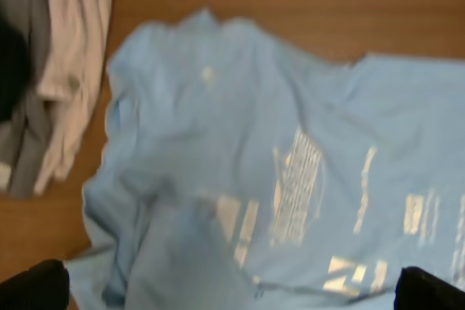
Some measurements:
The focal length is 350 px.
1. Give the lateral move that would center the gripper on the light blue T-shirt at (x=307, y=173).
right 8.0 centimetres
2. What distance along the pointing axis separates the jaws from the light blue T-shirt?
26.0 centimetres
